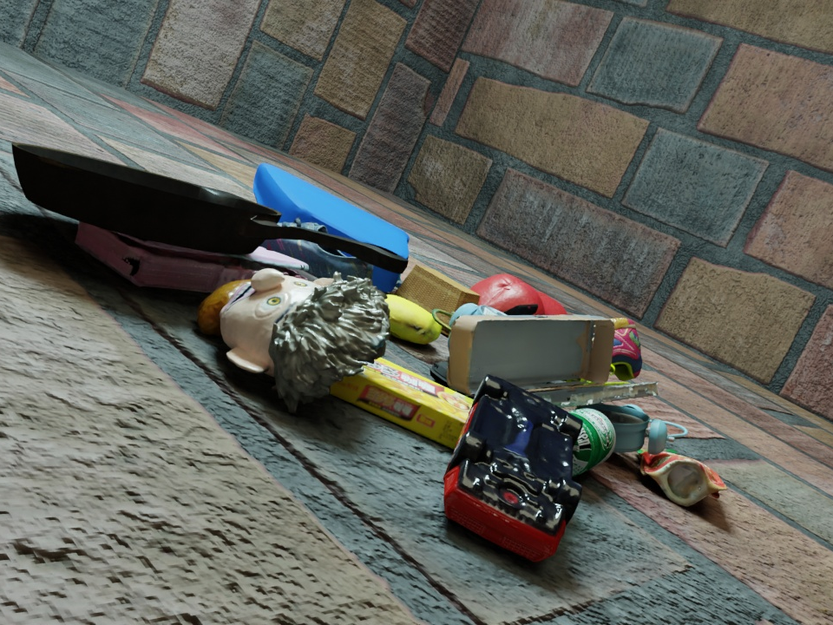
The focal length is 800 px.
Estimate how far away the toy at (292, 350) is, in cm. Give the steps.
Edges: (197, 323), (388, 323)
True size ≈ 14.2 cm
Apparent size = 388 − 197 = 191 px
Distance from the camera = focal length × true size / apparent size = 800 × 14.2 / 191 = 59.5 cm
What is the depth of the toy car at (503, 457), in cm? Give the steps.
Edges: (548, 402), (487, 540)
True size ≈ 10.5 cm
Apparent size = √((548 − 487)² + (540 − 402)²) = 151 px
Distance from the camera = focal length × true size / apparent size = 800 × 10.5 / 151 = 55.6 cm
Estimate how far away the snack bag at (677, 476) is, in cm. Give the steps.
Edges: (642, 451), (705, 497)
True size ≈ 8.0 cm
Apparent size = √((705 − 642)² + (497 − 451)²) = 78 px
Distance from the camera = focal length × true size / apparent size = 800 × 8.0 / 78 = 82.1 cm
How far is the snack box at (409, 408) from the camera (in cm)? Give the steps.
Edges: (332, 385), (457, 443)
True size ≈ 11.2 cm
Apparent size = √((457 − 332)² + (443 − 385)²) = 138 px
Distance from the camera = focal length × true size / apparent size = 800 × 11.2 / 138 = 64.9 cm
